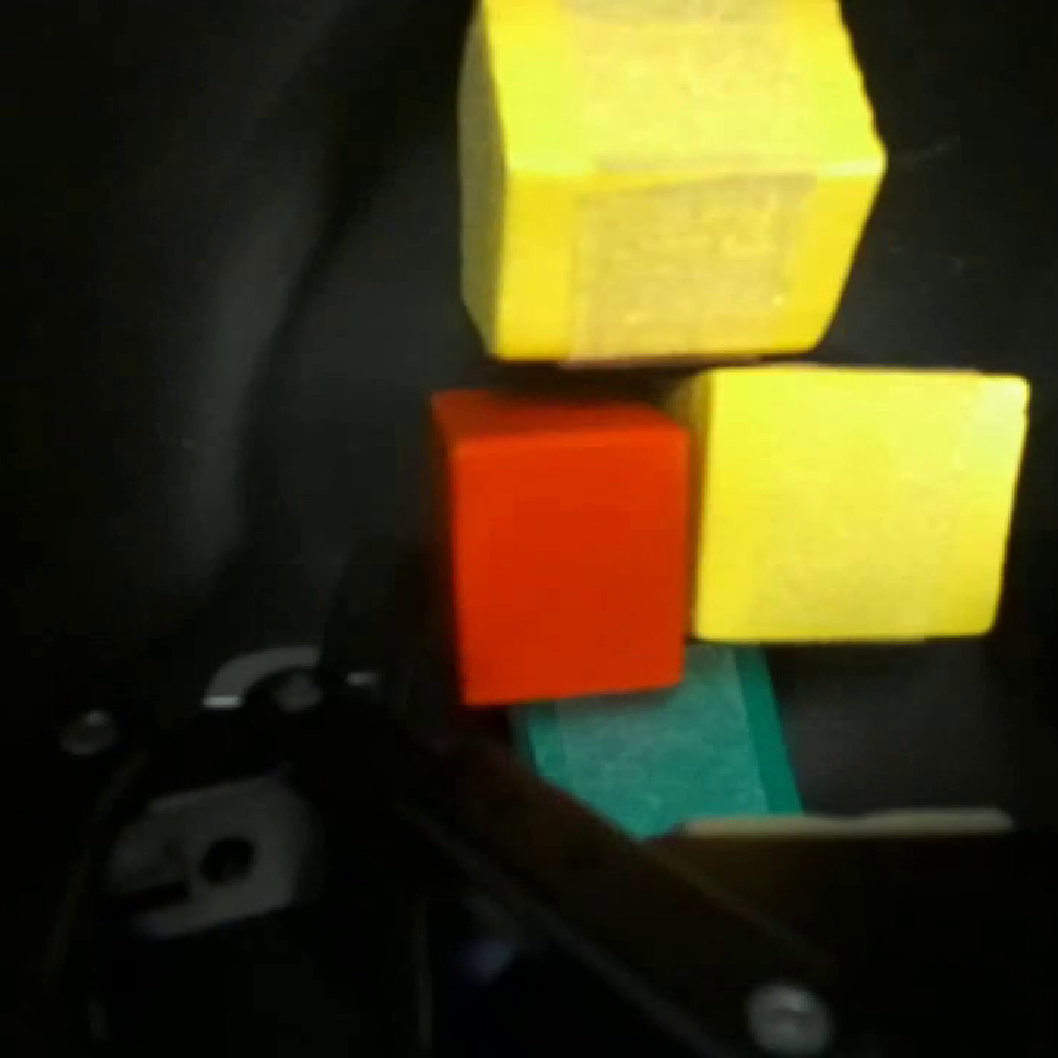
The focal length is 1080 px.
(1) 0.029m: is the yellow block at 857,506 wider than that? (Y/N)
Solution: Y.
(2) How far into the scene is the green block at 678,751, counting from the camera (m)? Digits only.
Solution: 0.141
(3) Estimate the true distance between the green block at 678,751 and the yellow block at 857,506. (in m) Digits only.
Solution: 0.039
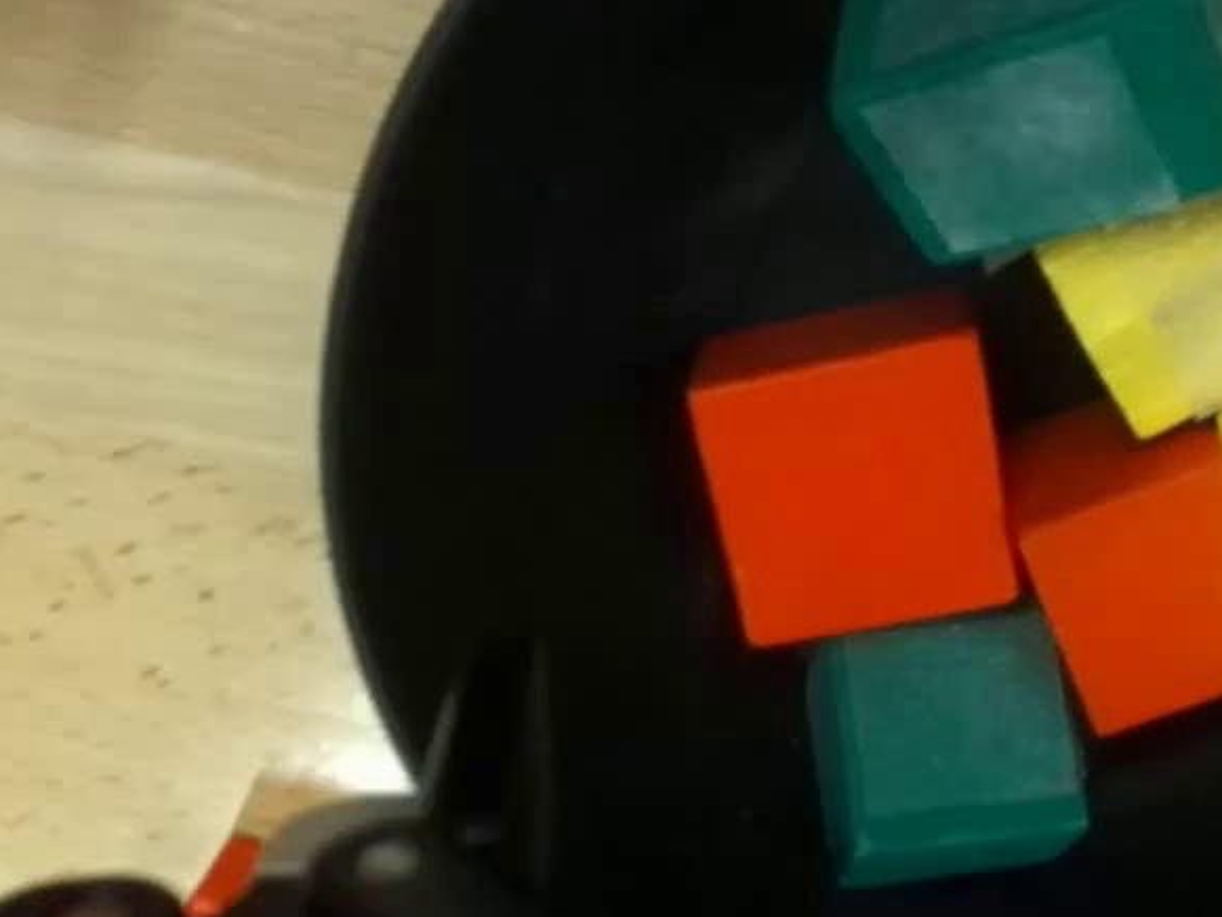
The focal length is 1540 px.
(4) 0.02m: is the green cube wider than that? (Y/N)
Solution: Y.
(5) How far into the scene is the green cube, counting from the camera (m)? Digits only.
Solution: 0.207
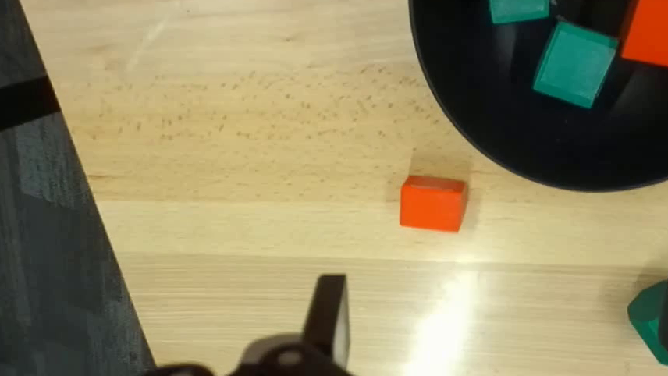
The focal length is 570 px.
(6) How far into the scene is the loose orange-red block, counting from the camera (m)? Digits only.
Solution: 0.348
